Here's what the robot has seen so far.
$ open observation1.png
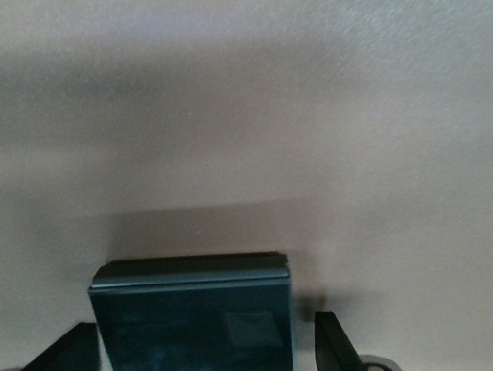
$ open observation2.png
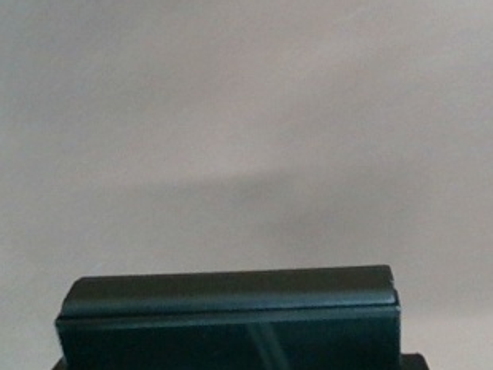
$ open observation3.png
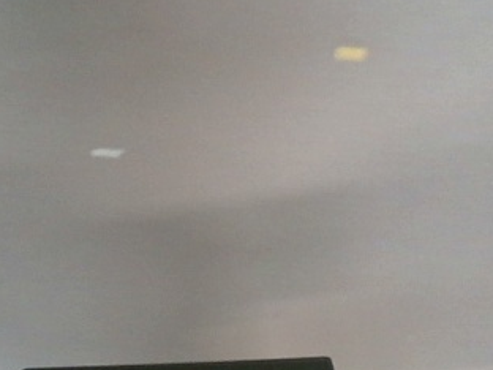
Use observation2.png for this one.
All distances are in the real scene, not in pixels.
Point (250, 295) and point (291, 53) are seventy-seven millimetres apart.
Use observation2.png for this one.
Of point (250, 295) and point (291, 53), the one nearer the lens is point (250, 295).
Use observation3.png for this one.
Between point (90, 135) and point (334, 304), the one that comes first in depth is point (90, 135).
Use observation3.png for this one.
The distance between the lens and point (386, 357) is two hundred forty-four millimetres.
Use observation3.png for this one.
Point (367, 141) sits two hundred one millimetres from the camera.
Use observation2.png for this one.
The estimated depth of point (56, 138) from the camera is one hundred ninety-seven millimetres.
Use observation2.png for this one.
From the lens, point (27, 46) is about one hundred eighty-two millimetres away.
